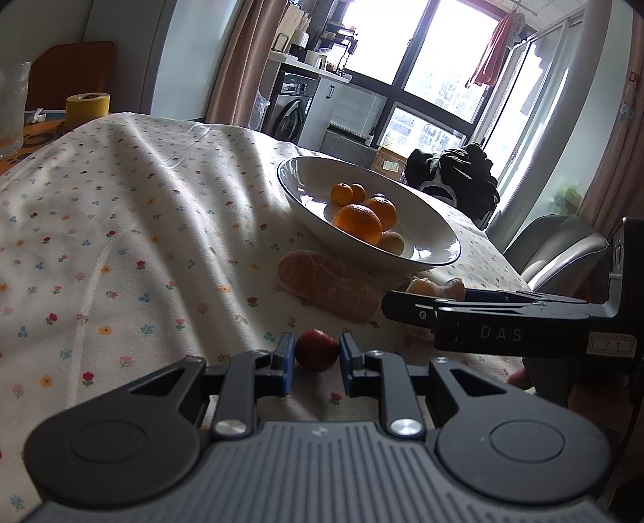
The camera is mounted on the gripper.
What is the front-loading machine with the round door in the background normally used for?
It is normally used for washing clothes.
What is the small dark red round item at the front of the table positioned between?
It is between the two black gripper jaws.
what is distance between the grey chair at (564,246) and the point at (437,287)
~109.0 cm
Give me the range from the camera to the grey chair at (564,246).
~86.1 cm
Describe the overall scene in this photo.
A black gripper reaches over a table covered with a white floral cloth, where a bowl of orange fruits sits. A second black gripper-like device comes in from the right. Behind the table are a grey chair, brown curtains, a front-loading washing machine and large bright windows.
